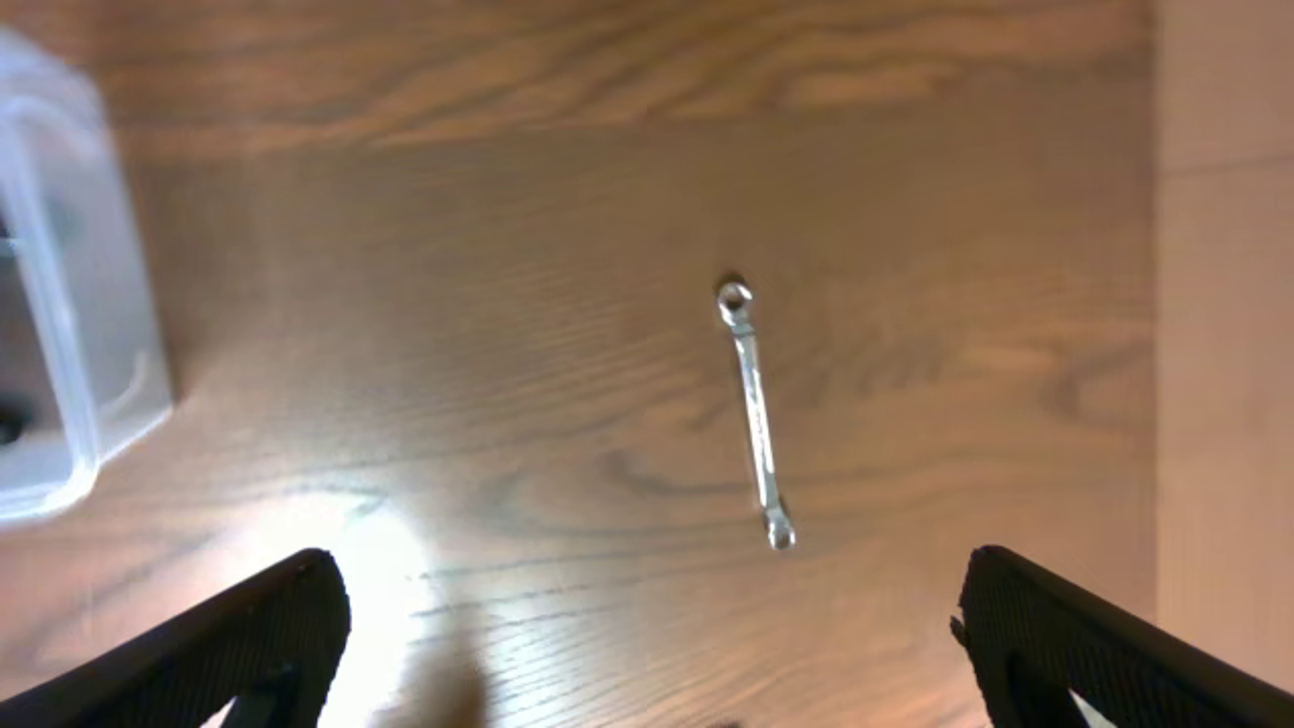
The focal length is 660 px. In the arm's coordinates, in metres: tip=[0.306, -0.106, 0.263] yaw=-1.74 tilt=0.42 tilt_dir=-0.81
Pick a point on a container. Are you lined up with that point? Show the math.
Container: at (83, 362)
Where the gripper would land: (514, 378)
Offset right in the image ≈ -0.160 m
Offset up in the image ≈ 0.020 m
Image right, in the arm's axes = (cos(yaw), sin(yaw)) = (cos(-1.74), sin(-1.74)) = (-0.168, -0.986)
Image up, in the arm's axes = (-sin(yaw), cos(yaw)) = (0.986, -0.168)
Move = offset right × image right + offset up × image up = -0.160 × (-0.168, -0.986) + 0.020 × (0.986, -0.168) = (0.047, 0.154) m
New position = tip + move = (0.306, -0.106) + (0.047, 0.154) = (0.353, 0.048) m
Length of the move = √(0.047² + 0.154²) = 0.161 m
Lined up (within 0.02 m)? 0.161 ≥ 0.02, so no
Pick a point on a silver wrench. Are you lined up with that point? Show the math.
Silver wrench: at (734, 294)
Where the gripper would land: (514, 378)
Offset right in the image ≈ 0.127 m
Offset up in the image ≈ 0.046 m
Image right, in the arm's axes = (cos(yaw), sin(yaw)) = (cos(-1.74), sin(-1.74)) = (-0.168, -0.986)
Image up, in the arm's axes = (-sin(yaw), cos(yaw)) = (0.986, -0.168)
Move = offset right × image right + offset up × image up = 0.127 × (-0.168, -0.986) + 0.046 × (0.986, -0.168) = (0.024, -0.133) m
New position = tip + move = (0.306, -0.106) + (0.024, -0.133) = (0.330, -0.239) m
Length of the move = √(0.024² + (-0.133)²) = 0.135 m
Lined up (within 0.02 m)? 0.135 ≥ 0.02, so no
